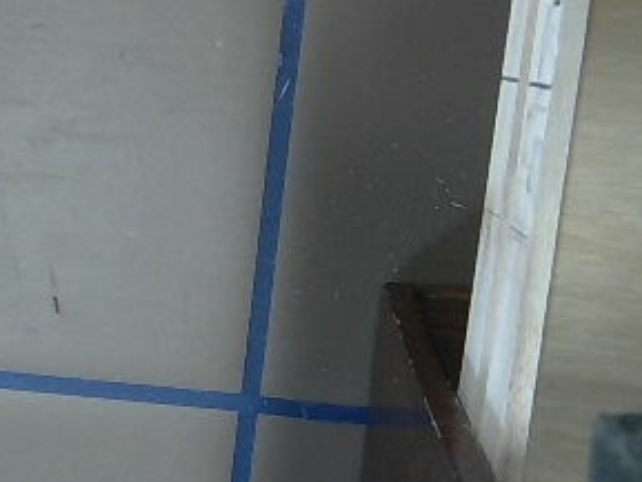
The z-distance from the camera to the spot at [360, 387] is 53.5 cm.
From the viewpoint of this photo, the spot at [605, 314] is 39.7 cm away.
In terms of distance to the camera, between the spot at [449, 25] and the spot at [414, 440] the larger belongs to the spot at [449, 25].
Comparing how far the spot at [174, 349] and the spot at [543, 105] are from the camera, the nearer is the spot at [543, 105].
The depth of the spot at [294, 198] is 50.3 cm.
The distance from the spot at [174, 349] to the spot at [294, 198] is 9.9 cm.
